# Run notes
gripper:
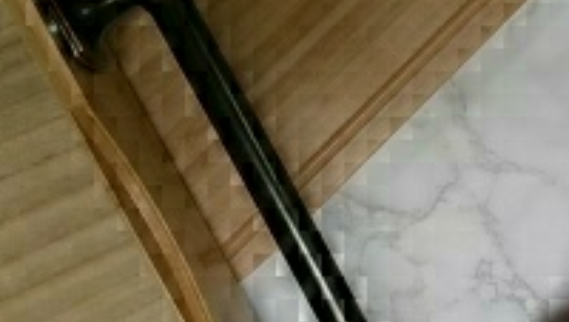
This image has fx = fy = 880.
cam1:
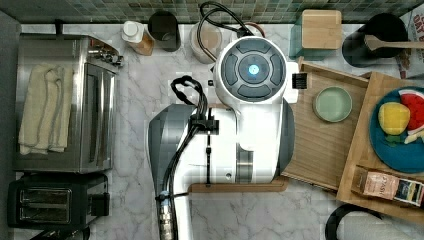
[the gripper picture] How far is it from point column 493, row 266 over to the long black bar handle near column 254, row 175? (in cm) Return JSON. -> {"value_cm": 16.9}
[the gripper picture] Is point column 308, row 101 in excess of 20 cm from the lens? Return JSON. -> {"value": true}
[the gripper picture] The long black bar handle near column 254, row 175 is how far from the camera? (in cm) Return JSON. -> {"value_cm": 44.3}
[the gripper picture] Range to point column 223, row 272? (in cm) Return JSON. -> {"value_cm": 49.2}
